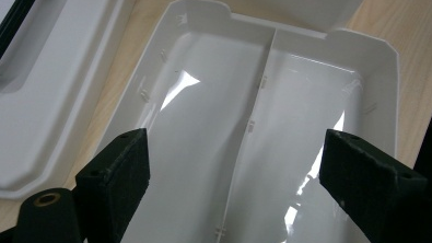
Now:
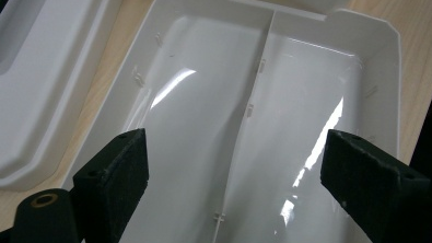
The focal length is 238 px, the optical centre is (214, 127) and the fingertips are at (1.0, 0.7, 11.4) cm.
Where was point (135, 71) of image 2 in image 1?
[140, 87]
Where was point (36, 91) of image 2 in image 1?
[47, 107]
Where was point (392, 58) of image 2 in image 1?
[390, 75]
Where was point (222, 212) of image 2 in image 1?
[223, 227]
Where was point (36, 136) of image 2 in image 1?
[47, 150]
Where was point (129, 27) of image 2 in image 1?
[136, 43]
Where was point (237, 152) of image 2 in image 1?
[239, 165]
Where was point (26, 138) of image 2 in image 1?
[37, 153]
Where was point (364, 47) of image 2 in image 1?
[364, 64]
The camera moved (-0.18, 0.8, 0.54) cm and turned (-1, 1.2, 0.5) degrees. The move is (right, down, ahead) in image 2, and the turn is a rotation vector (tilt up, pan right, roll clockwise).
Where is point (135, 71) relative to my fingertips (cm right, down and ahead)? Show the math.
In image 1: (140, 87)
Lens distortion: small
Corrected for the turn = (140, 87) rotated by (1, -1.2, -0.5) degrees = (134, 83)
Disparity in y = 83 - 71 = 12 px
Pixels from centre = 83 - 127 = -44 px
Depth = (focal length * move down - pixels from centre * move ahead) / disparity = (238 * 0.8 - (-44) * 0.54) / 12 = (190.4 - (-23.76)) / 12 = 214.16 / 12 = 17.8 cm
Right of the camera = (x - centre x) * depth / focal length = (135 - 214) * 17.8 / 238 = -5.9 cm
Down from the camera = (y - centre y) * depth / focal length = (71 - 127) * 17.8 / 238 = -4.2 cm
From the fingertips = (right, down, depth) - fingertips = (-5.9, -4.2, 17.8) - (1.0, 0.7, 11.4) = (-6.9, -4.9, 6.4) cm
Would the fingertips close on that exact spot? no
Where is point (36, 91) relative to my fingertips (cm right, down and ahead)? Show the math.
In image 1: (47, 107)
Lens distortion: small
Corrected for the turn = (47, 107) rotated by (1, -1.2, -0.5) degrees = (39, 104)
Disparity in y = 104 - 91 = 13 px
Pixels from centre = 104 - 127 = -23 px
Depth = (focal length * move down - pixels from centre * move ahead) / disparity = (238 * 0.8 - (-23) * 0.54) / 13 = (190.4 - (-12.42)) / 13 = 202.82 / 13 = 15.6 cm
Right of the camera = (x - centre x) * depth / focal length = (36 - 214) * 15.6 / 238 = -11.7 cm
Down from the camera = (y - centre y) * depth / focal length = (91 - 127) * 15.6 / 238 = -2.4 cm
From the fingertips = (right, down, depth) - fingertips = (-11.7, -2.4, 15.6) - (1.0, 0.7, 11.4) = (-12.7, -3.1, 4.2) cm
Would the fingertips close on that exact spot? no
